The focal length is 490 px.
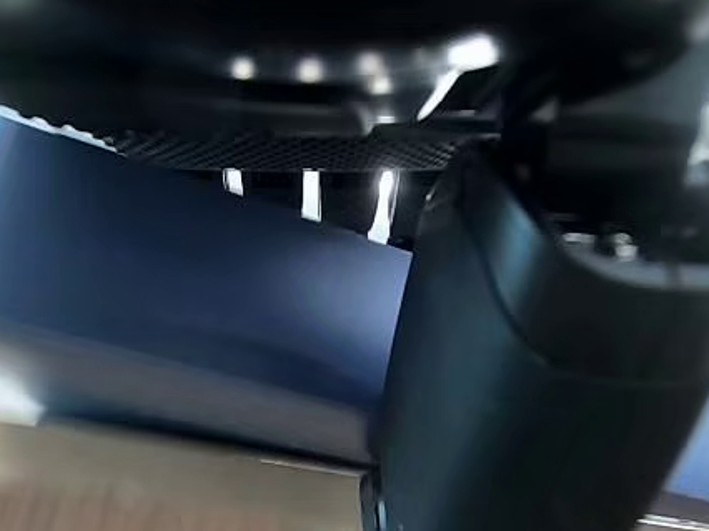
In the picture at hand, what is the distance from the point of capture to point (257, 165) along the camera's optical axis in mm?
80

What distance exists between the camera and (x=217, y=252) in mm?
96

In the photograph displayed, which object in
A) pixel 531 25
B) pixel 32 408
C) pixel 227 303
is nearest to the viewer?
pixel 531 25

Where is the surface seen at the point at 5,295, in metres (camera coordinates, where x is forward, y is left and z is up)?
(0.084, 0.062, -0.005)

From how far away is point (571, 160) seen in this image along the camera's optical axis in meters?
0.054

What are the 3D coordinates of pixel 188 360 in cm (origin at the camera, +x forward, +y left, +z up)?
(8.9, 3.1, -1.8)

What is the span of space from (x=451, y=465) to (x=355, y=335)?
47 millimetres

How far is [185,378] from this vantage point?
0.301 ft

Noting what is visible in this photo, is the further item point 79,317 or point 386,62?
point 79,317

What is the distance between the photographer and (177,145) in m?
0.073

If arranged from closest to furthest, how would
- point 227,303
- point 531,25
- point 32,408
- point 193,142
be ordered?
point 531,25
point 193,142
point 227,303
point 32,408

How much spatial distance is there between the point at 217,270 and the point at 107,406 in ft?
0.175

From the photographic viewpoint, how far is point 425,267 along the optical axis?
6.7cm

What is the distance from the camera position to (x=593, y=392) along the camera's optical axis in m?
0.050

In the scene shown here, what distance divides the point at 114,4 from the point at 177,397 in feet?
0.257

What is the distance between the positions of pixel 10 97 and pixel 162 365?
5.0 cm

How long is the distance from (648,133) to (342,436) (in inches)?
3.46

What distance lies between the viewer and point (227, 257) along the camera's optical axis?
0.097 meters

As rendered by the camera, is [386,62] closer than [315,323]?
Yes

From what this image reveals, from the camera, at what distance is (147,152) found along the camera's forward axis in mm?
76

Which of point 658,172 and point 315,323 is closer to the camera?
point 658,172

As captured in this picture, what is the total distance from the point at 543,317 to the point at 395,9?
0.101 ft

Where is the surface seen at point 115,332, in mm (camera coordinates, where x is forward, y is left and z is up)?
(86, 43, -12)
